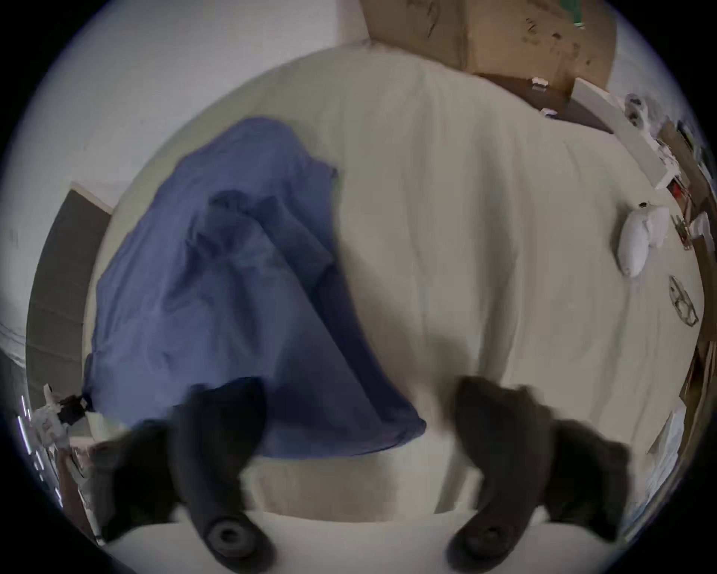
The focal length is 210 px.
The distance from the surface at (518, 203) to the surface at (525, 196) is 12 millimetres.
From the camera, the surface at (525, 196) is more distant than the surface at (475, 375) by 21 millimetres.
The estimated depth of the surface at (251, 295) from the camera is 160 millimetres.
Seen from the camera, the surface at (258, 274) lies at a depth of 160 millimetres.
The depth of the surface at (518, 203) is 112 millimetres.
